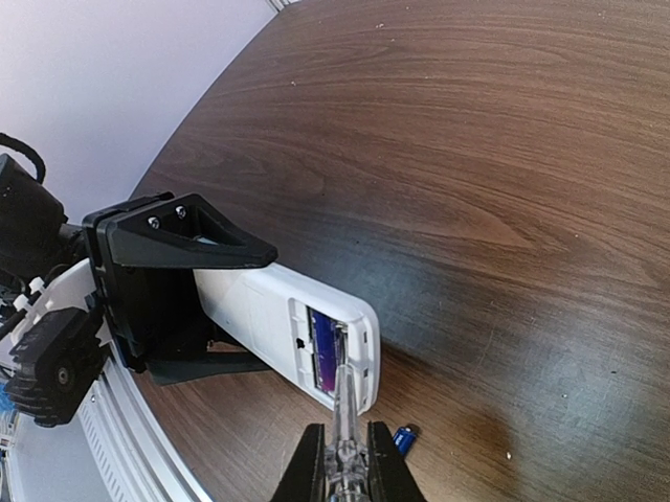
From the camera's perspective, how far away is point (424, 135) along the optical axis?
277 millimetres

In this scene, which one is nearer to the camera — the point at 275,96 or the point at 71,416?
the point at 71,416

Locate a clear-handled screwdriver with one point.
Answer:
(344,419)

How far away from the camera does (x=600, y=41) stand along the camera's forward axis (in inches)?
8.92

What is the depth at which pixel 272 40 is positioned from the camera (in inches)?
22.44

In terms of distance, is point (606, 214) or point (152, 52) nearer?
point (606, 214)

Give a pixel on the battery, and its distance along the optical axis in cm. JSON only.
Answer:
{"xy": [327, 351], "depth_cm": 13.6}

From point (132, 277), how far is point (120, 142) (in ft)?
1.757

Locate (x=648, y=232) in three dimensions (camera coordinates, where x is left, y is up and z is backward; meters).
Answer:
(-0.184, 0.010, -0.156)

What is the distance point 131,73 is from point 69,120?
0.145m

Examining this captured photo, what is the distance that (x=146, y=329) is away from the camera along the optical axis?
6.94 inches

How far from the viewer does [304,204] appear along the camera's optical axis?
0.309 meters

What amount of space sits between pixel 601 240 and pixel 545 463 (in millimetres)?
130

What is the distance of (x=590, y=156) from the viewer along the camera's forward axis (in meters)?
0.195

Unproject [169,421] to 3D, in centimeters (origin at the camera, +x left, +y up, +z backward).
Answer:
(15.6, -15.8, -27.2)

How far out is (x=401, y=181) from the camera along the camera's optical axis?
0.266 metres

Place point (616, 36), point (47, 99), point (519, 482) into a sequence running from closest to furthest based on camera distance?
1. point (519, 482)
2. point (616, 36)
3. point (47, 99)

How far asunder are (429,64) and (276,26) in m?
0.437

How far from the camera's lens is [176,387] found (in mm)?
287
